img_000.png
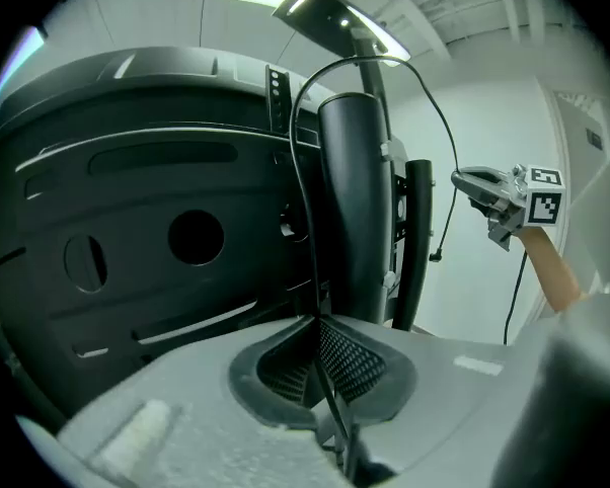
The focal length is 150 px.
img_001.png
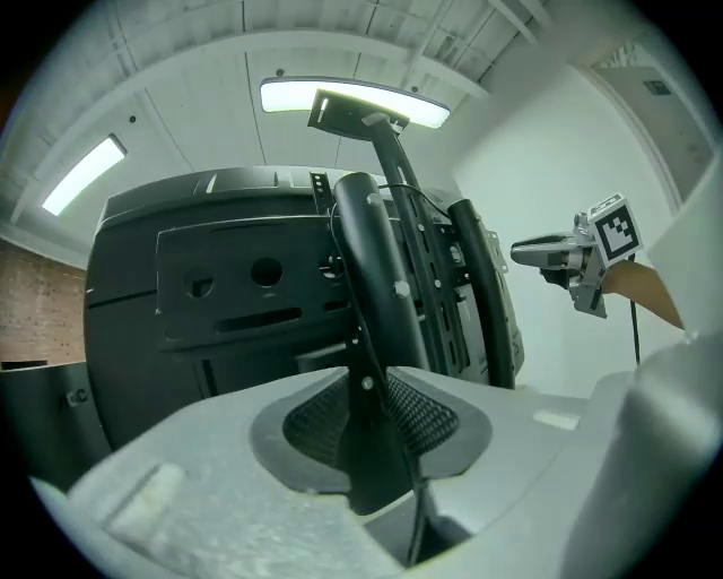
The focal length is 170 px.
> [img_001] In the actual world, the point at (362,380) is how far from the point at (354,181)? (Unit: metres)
0.238 m
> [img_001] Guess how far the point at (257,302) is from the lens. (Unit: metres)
0.139 m
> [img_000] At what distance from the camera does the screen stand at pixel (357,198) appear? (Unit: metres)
0.087 m
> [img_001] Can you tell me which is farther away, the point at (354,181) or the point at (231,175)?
The point at (231,175)
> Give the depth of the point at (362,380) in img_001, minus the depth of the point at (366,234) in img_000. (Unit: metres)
0.112 m
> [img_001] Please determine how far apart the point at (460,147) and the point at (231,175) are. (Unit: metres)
1.833 m
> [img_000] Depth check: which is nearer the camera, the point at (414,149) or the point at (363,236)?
The point at (363,236)
